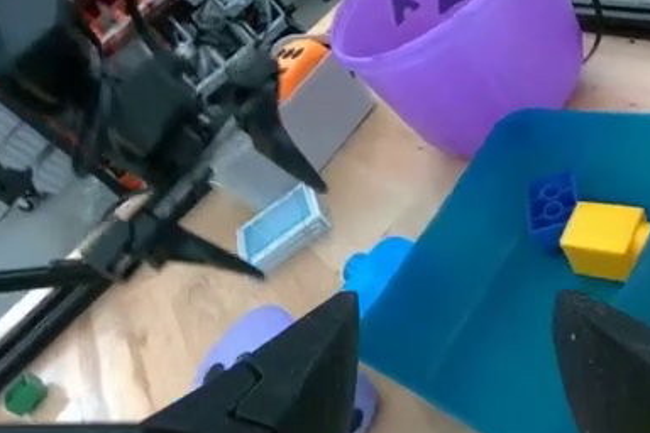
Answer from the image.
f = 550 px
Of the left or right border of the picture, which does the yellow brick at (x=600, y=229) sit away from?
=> left
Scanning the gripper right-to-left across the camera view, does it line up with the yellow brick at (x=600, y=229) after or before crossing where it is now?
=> before
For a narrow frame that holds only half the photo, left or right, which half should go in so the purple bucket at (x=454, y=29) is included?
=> right
